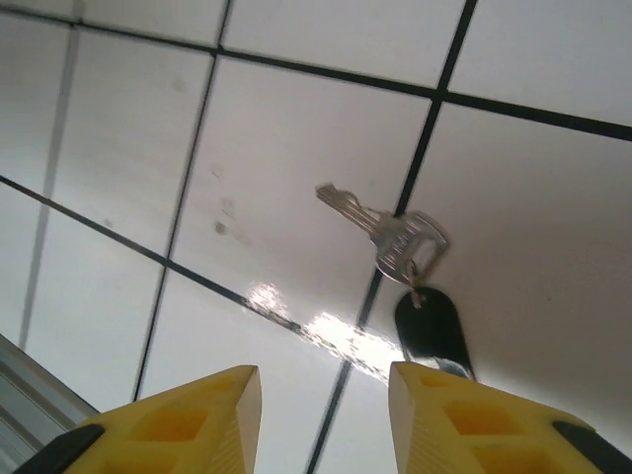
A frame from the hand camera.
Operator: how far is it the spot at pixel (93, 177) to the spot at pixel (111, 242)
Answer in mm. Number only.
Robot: 37
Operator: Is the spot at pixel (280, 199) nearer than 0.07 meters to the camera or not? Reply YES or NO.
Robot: NO
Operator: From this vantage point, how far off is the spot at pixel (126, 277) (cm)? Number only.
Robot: 20.1
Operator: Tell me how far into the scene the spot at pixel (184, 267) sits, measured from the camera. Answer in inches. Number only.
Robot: 7.3
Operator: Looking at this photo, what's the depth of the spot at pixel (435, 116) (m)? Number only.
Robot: 0.134
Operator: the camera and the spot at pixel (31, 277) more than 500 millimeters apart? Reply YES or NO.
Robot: NO
